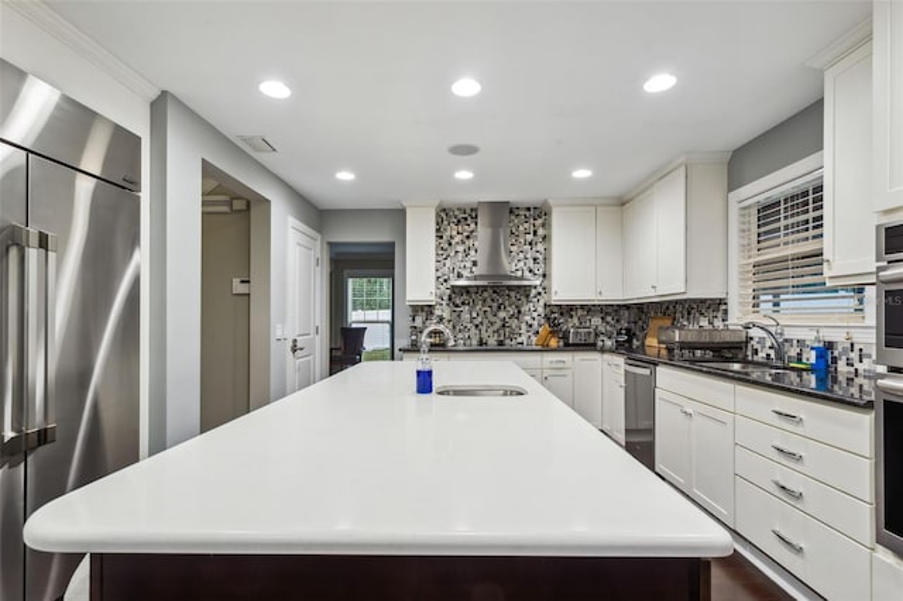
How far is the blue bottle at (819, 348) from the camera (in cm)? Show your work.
Endpoints: (816, 330), (819, 371)
Real span ≈ 20.5 cm
Span in pixels = √((819 − 816)² + (371 − 330)²) = 41 px
Focal length ≈ 460 px
Distance = focal length × real span / span in pixels = 460 × 20.5 / 41 = 230.0 cm
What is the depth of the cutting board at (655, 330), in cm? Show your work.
Endpoints: (655, 315), (655, 347)
Real span ≈ 29.8 cm
Span in pixels = 347 − 315 = 32 px
Distance = focal length × real span / span in pixels = 460 × 29.8 / 32 = 428.4 cm
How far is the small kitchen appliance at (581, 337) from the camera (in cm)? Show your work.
Endpoints: (568, 336), (596, 336)
Real span ≈ 29.5 cm
Span in pixels = 596 − 568 = 28 px
Distance = focal length × real span / span in pixels = 460 × 29.5 / 28 = 484.6 cm
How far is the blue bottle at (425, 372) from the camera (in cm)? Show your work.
Endpoints: (424, 355), (424, 394)
Real span ≈ 16.0 cm
Span in pixels = 394 − 355 = 39 px
Distance = focal length × real span / span in pixels = 460 × 16.0 / 39 = 188.7 cm
